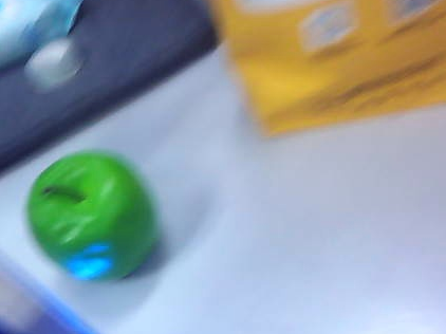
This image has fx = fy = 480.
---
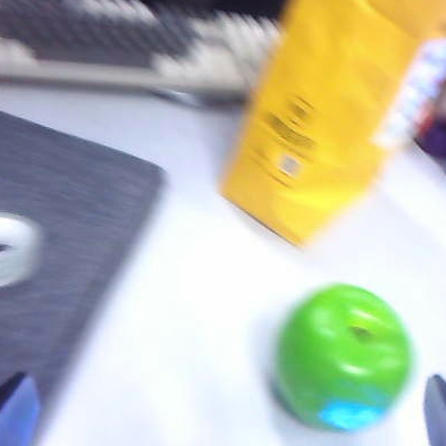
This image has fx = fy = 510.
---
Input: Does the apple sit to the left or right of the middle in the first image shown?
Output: Left.
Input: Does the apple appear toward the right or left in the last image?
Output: Right.
